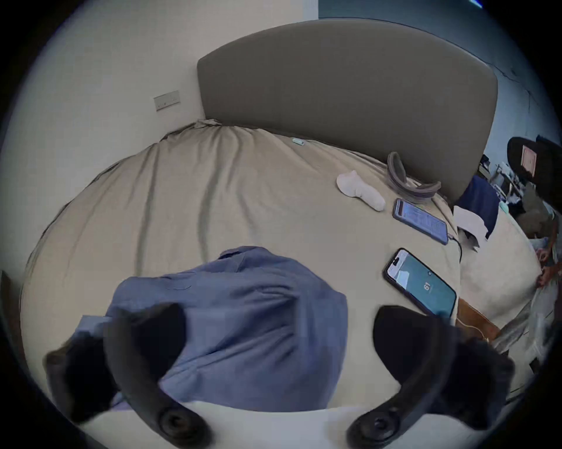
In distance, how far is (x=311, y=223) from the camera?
310 mm

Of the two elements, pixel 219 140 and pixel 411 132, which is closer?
pixel 411 132

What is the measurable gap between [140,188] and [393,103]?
83.5 centimetres

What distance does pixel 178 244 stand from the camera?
27.2 centimetres

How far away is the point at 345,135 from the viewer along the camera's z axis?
19.67 inches

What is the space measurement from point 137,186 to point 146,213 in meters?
0.218

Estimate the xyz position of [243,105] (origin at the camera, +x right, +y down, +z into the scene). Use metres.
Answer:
(-0.191, -0.612, 0.699)

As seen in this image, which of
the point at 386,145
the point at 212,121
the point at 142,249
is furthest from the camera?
the point at 212,121

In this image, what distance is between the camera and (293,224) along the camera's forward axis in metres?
0.308

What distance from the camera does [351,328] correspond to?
18.3cm

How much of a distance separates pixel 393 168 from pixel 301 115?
1.295 ft

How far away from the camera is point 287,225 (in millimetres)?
307

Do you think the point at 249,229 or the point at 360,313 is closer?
the point at 360,313

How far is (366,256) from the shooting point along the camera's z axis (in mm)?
261

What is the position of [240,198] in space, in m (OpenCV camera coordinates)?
(-0.091, -0.060, 0.359)

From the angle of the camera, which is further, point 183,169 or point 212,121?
point 212,121

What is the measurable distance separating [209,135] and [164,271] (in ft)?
2.452

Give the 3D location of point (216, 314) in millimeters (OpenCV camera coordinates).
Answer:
(-65, 90, 144)

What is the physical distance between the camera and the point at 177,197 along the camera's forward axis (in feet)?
1.206

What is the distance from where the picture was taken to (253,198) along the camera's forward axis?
35.9 centimetres

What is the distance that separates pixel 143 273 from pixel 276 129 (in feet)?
2.381

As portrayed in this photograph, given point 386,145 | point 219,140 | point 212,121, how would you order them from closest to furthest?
point 386,145, point 219,140, point 212,121

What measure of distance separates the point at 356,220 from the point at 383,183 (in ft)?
0.642
